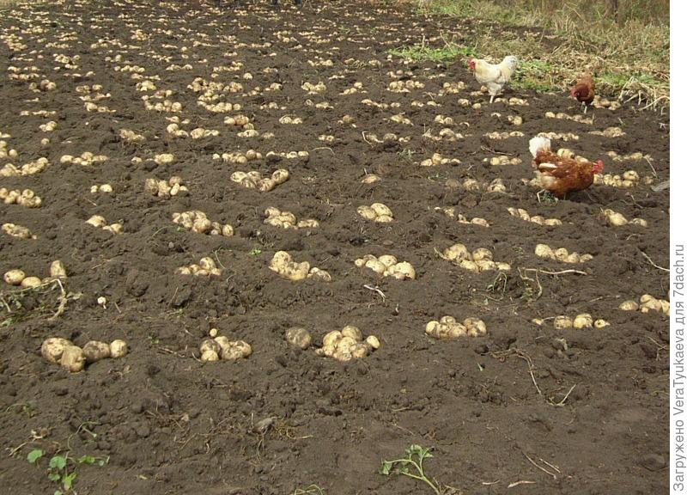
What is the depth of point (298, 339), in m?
2.975
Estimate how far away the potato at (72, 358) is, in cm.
270.7
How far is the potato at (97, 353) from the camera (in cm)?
277.3
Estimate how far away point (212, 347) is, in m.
2.869
